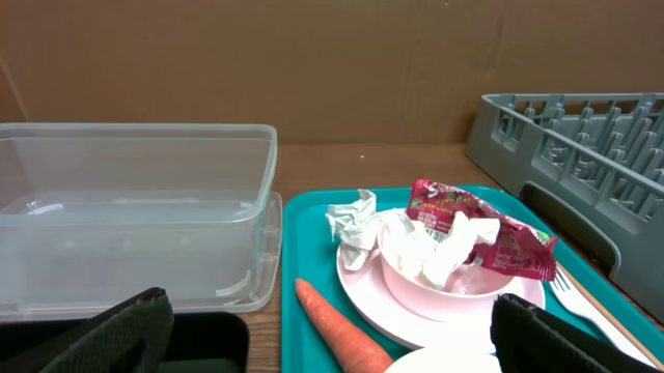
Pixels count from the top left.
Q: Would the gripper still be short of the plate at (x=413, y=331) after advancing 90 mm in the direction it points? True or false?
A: True.
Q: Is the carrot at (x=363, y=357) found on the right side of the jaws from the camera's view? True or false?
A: True.
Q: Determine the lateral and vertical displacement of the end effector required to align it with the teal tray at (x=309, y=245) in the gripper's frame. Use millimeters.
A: 25 mm left, 146 mm down.
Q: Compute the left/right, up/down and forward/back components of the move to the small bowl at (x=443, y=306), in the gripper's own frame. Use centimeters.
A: 8.3 cm right, 11.8 cm down, 11.6 cm forward.
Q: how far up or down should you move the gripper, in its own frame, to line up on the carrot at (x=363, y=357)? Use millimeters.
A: 133 mm down.
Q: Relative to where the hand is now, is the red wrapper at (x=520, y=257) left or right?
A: Right.
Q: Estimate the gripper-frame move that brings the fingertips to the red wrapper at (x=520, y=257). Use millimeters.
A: 148 mm right, 94 mm down, 143 mm forward.
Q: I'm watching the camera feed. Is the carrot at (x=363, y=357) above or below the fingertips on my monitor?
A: Below.
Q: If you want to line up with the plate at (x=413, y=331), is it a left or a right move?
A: Right.
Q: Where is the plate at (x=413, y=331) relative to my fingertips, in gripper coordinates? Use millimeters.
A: 62 mm right, 138 mm down, 111 mm forward.
